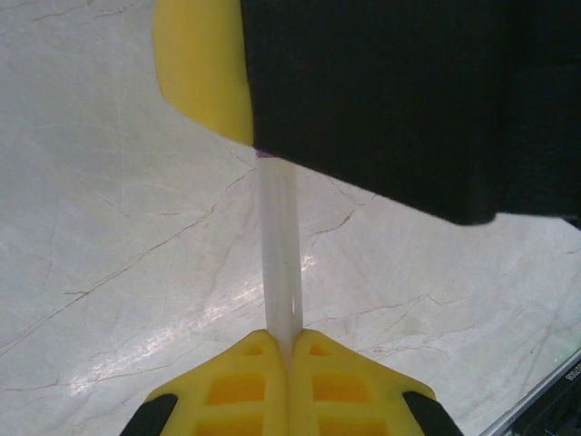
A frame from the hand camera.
Input: Is the spot at (437,301) more distant from the camera than 0.1 m? (Y/N)
Output: Y.
Input: Which is closer to where the photo was taken from, the spot at (566,383) or the spot at (452,328)?
Output: The spot at (452,328).
Input: I want the one farther from the camera, the spot at (551,364) or the spot at (229,335).
Output: The spot at (551,364).
Input: Measure how far the spot at (229,335) and the spot at (452,328) are from each other. Answer in metres. Roughly is fine.
Output: 0.17 m.
Input: Camera-to-spot at (46,24) range (metres)? Roughly is fine.
Output: 0.12 m.
Input: What's the z-distance of the spot at (207,258) from the camera (metres)? Roughly is fine.
Output: 0.16 m.
